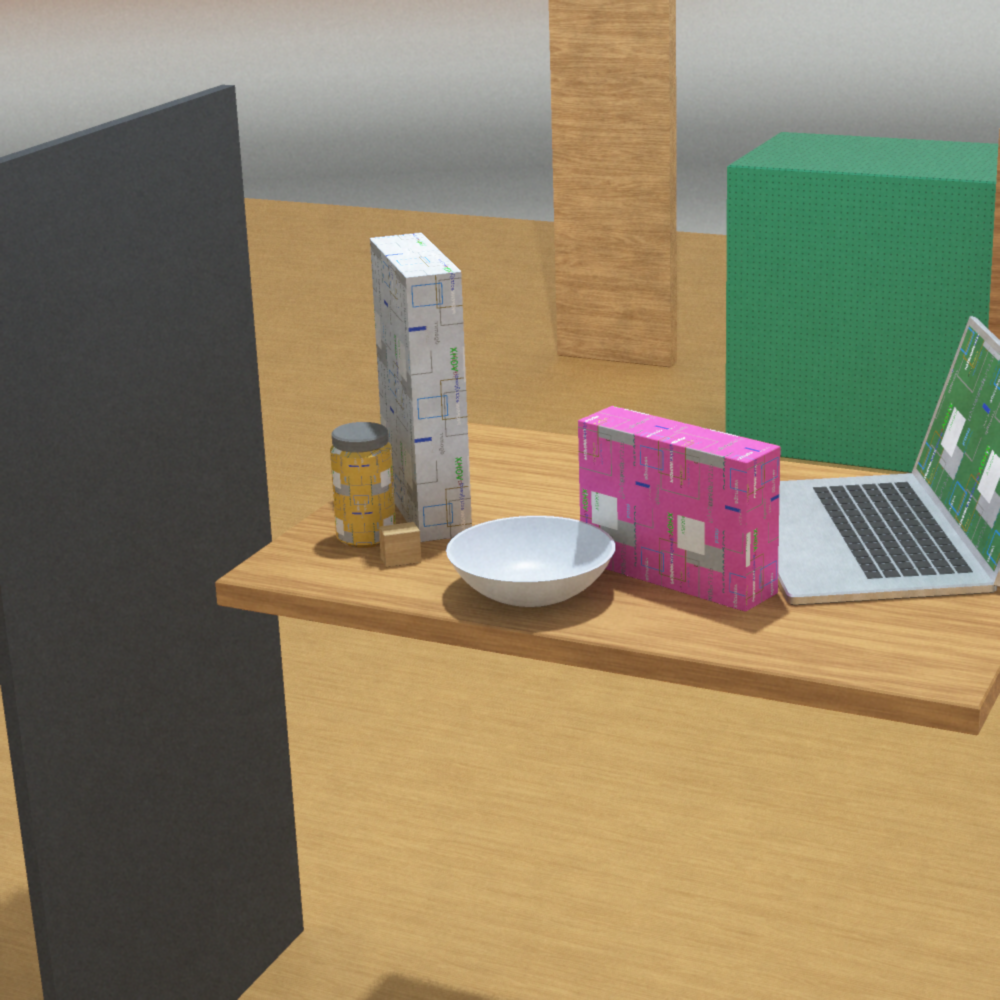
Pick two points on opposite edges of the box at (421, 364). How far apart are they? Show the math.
Real size ≈ 34.7 cm
Endpoints: (414, 234), (432, 540)
Apparent size = sqrt((432 - 414)^2 + (540 - 234)^2) = 307 px
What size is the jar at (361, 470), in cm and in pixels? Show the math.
Real size ≈ 13.8 cm
Endpoints: (359, 422), (366, 547)
Apparent size = sqrt((366 - 359)^2 + (547 - 422)^2) = 125 px
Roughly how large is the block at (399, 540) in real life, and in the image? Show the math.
Real size ≈ 4.5 cm
Endpoints: (397, 524), (403, 564)
Apparent size = sqrt((403 - 397)^2 + (564 - 524)^2) = 40 px
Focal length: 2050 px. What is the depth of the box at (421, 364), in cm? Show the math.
Depth = focal length * real size / apparent size = 2050 * 34.7 / 307 = 231.7 cm
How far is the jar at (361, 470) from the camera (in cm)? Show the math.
Depth = focal length * real size / apparent size = 2050 * 13.8 / 125 = 226.3 cm
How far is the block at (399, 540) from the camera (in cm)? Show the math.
Depth = focal length * real size / apparent size = 2050 * 4.5 / 40 = 230.6 cm
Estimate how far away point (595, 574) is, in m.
2.09
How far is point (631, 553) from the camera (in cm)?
216.3
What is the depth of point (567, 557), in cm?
218.8
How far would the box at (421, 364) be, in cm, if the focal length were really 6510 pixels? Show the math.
Depth = focal length * real size / apparent size = 6510 * 34.7 / 307 = 735.8 cm
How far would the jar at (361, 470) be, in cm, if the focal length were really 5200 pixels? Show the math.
Depth = focal length * real size / apparent size = 5200 * 13.8 / 125 = 574.1 cm
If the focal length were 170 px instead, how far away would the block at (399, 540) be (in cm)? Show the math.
Depth = focal length * real size / apparent size = 170 * 4.5 / 40 = 19.1 cm
